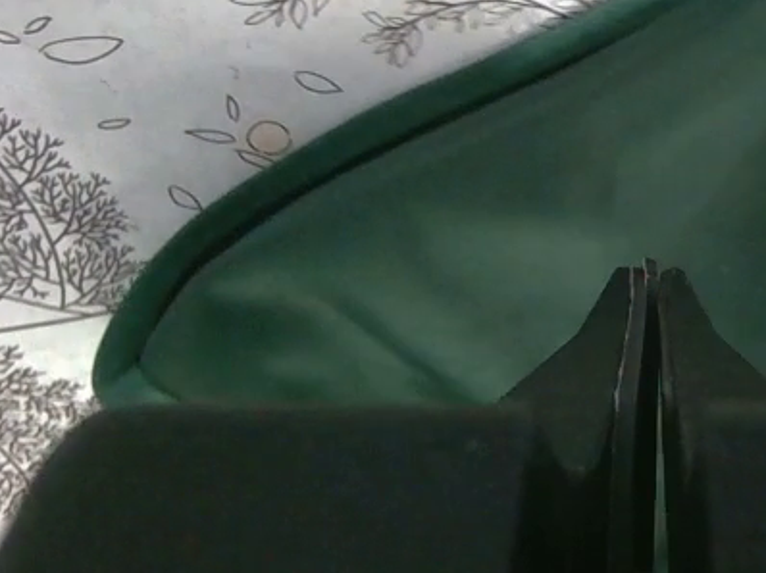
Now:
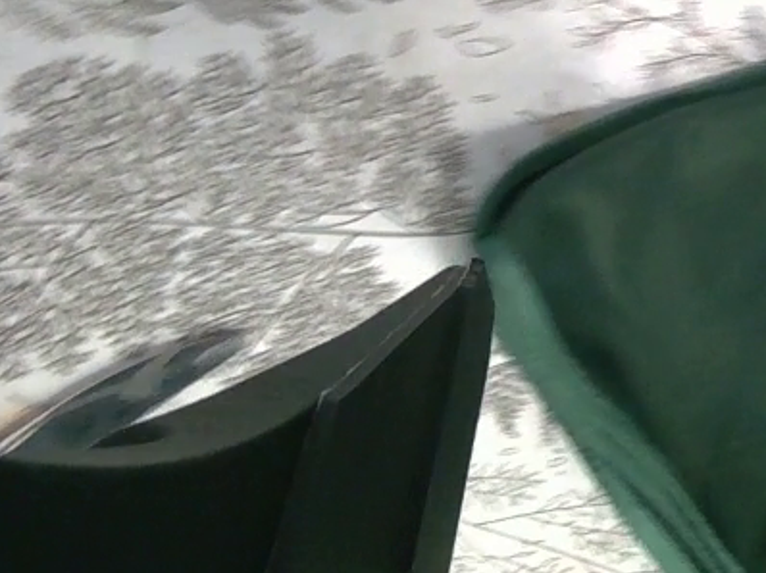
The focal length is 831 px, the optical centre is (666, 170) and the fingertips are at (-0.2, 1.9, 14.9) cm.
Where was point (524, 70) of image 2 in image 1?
[170, 71]
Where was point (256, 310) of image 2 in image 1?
out of view
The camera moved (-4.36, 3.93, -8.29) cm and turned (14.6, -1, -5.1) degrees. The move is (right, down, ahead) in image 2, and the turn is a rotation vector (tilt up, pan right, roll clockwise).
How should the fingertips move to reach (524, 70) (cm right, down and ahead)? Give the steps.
Same point in image 1: (170, 71)
Lens distortion: small
With the camera's turn undone = (170, 71) rotated by (-14.6, 1, 5.1) degrees = (193, 241)
Shift in x = 193 - 524 = -331 px
Pixels from centre = 193 - 666 = -473 px
Depth = (focal length · move right - pixels from centre · move ahead) / shift = (831 · (-4.36) - (-473) · (-8.29)) / (-331) = (-3623.16 - 3921.17) / (-331) = -7544.33 / (-331) = 22.8 cm
Right of the camera = (x - centre x) · depth / focal length = (524 - 666) · 22.8 / 831 = -3.9 cm
Down from the camera = (y - centre y) · depth / focal length = (70 - 170) · 22.8 / 831 = -2.7 cm
Offset = (right, down, depth) - fingertips = (-3.9, -2.7, 22.8) - (-0.2, 1.9, 14.9) = (-3.7, -4.6, 7.9) cm
Is that point where the fingertips would close? no
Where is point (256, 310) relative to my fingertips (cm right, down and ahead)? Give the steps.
Same point in image 1: out of view, so can't triangulate
Depth ≈ 22.2 cm
Right of the camera = (x - centre x) · depth / focal length = (256 - 666) · 22.2 / 831 = -11.0 cm
Down from the camera = (y - centre y) · depth / focal length = (310 - 170) · 22.2 / 831 = 3.7 cm
Offset = (right, down, depth) - fingertips = (-11.0, 3.7, 22.2) - (-0.2, 1.9, 14.9) = (-10.8, 1.8, 7.3) cm
Is that point where the fingertips would close? no
